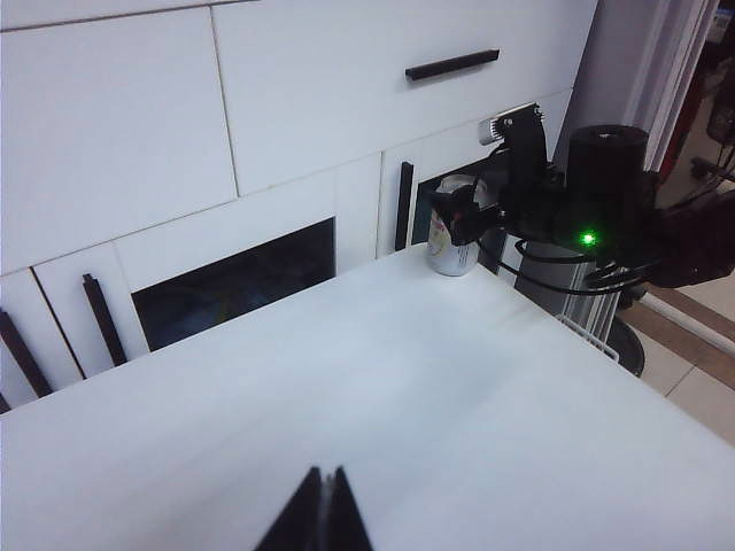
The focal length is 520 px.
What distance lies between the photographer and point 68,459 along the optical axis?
44.7 centimetres

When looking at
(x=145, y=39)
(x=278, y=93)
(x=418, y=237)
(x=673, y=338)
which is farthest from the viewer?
(x=673, y=338)

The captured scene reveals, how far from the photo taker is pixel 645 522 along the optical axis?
0.428 meters

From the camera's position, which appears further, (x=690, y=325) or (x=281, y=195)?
(x=690, y=325)

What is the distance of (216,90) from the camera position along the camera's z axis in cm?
47.8

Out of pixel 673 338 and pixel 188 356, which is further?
pixel 673 338

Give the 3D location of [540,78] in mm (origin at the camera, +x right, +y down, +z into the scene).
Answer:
(243, -296, 782)

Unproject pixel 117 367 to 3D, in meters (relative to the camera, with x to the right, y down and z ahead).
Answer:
(-0.260, 0.091, 0.524)

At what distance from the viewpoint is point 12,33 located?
36.1 cm

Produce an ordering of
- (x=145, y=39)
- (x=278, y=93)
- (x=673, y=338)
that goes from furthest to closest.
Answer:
(x=673, y=338) > (x=278, y=93) > (x=145, y=39)

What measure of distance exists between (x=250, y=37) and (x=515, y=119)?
9.80 inches

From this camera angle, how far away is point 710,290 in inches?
72.63

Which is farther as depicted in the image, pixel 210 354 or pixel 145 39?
pixel 210 354

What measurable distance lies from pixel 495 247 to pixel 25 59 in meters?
0.803

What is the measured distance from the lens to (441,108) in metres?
0.683

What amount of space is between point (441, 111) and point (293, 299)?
12.36 inches

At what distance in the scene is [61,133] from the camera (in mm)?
417

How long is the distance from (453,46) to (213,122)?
0.316 m

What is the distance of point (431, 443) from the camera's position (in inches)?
18.68

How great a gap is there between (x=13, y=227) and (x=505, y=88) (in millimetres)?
621

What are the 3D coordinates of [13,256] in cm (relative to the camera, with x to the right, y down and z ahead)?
(-31.0, -1.7, 44.5)

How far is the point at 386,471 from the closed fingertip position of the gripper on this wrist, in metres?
0.381

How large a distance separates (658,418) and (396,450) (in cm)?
25.9

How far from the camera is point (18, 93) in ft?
1.258

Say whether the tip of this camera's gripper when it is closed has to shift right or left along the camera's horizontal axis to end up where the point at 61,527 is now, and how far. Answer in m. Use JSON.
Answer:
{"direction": "left", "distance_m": 0.235}

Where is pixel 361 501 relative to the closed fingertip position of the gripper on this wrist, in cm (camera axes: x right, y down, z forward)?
(-0.4, 14.7, 33.6)

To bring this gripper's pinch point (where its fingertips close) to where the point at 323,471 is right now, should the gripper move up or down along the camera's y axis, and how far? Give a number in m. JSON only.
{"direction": "down", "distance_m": 0.130}
